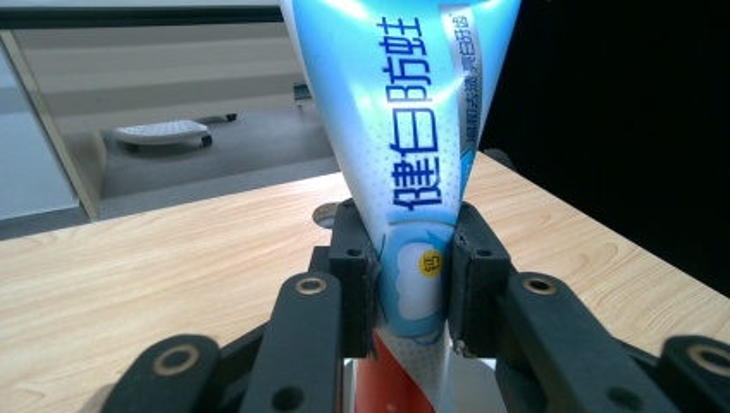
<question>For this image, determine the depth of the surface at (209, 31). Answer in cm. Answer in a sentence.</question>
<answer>Seen from the camera, the surface at (209, 31) lies at a depth of 124.9 cm.</answer>
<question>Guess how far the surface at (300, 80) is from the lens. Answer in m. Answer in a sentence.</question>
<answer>The camera is separated from the surface at (300, 80) by 1.483 m.</answer>
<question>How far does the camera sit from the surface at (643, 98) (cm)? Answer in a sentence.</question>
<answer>In this image, the depth of the surface at (643, 98) is roughly 103.7 cm.</answer>
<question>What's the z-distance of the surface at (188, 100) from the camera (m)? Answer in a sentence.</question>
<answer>The distance between the lens and the surface at (188, 100) is 1.331 m.</answer>
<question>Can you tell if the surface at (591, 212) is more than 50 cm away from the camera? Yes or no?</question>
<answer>Yes.</answer>
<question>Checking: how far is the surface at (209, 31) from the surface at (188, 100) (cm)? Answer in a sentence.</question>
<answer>Taking depth into account, the surface at (209, 31) and the surface at (188, 100) are 24.9 cm apart.</answer>
